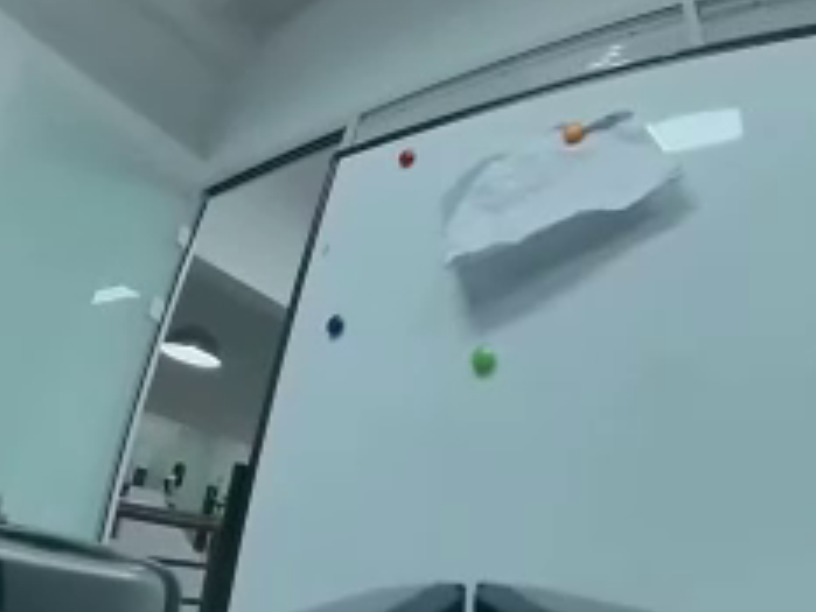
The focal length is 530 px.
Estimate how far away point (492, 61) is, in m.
1.40
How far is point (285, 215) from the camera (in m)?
2.12
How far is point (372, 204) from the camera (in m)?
0.81
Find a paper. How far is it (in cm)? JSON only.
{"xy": [551, 183], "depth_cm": 63.6}
